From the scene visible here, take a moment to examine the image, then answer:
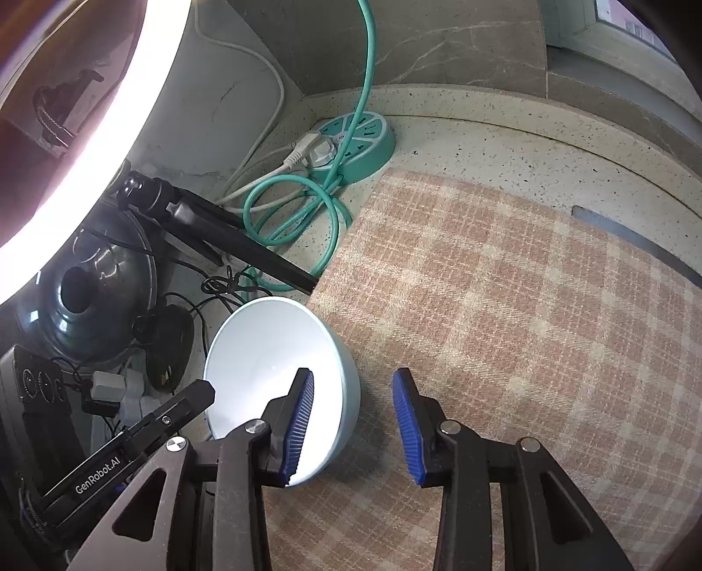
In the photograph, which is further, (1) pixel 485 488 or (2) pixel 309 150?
(2) pixel 309 150

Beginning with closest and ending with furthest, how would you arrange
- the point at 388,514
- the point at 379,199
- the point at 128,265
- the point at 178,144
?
the point at 388,514
the point at 379,199
the point at 178,144
the point at 128,265

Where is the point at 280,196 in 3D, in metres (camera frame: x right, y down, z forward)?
(-0.096, -0.144, 0.330)

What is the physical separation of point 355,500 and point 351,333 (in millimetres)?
123

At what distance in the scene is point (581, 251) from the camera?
0.140 m

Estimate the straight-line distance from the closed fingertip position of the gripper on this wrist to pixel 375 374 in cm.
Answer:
5.0

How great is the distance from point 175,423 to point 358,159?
0.927 feet

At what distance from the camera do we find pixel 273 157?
34.4 cm

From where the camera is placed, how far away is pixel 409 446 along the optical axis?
0.257 feet

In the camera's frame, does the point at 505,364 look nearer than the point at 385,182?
Yes

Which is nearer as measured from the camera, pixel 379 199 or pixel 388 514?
pixel 388 514

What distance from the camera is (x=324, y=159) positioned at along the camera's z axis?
26.3 centimetres

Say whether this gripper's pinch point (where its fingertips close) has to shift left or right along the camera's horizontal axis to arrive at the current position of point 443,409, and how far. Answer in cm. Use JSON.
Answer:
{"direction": "right", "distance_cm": 5.5}

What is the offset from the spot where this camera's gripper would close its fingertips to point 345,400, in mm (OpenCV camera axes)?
(-4, 7, -10)

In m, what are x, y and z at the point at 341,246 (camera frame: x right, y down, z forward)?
(-0.009, -0.047, 0.211)

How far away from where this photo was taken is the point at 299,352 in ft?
0.549

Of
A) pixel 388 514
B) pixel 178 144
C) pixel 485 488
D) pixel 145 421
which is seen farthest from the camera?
pixel 178 144

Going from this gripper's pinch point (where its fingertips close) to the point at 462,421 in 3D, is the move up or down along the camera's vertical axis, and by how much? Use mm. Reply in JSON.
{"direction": "down", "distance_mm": 34}

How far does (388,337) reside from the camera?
7.08 inches

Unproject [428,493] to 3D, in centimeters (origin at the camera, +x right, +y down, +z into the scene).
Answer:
(4.8, 11.9, 13.6)

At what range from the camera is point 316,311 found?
202 mm

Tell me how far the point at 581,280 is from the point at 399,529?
0.209m

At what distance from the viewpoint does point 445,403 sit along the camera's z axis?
0.152m

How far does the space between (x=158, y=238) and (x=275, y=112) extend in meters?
0.279

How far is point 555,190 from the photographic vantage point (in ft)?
0.616

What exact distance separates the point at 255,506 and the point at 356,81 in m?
0.422

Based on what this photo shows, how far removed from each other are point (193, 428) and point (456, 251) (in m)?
0.346
